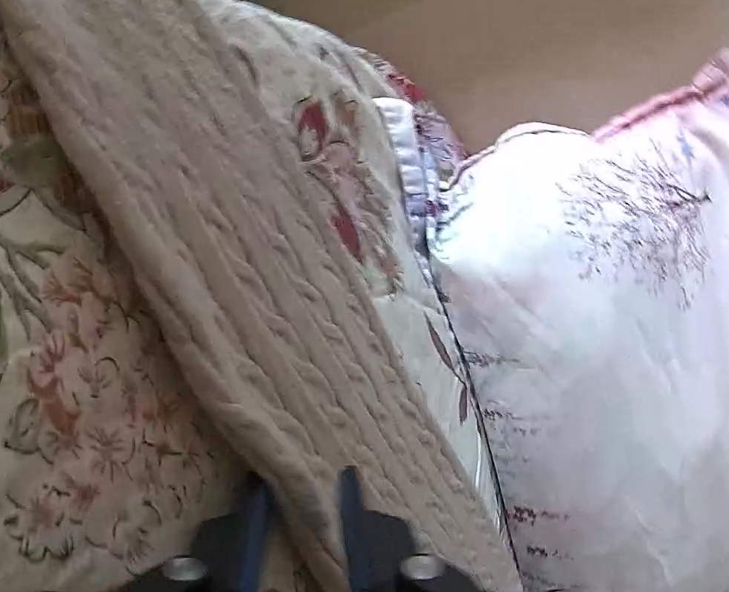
Locate a pale pillow with one point. If it isn't there, say "unknown".
(643, 361)
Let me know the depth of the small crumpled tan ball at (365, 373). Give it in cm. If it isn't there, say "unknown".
unknown
Quick one: depth of point (19, 253), in cm?
about 6.8 cm
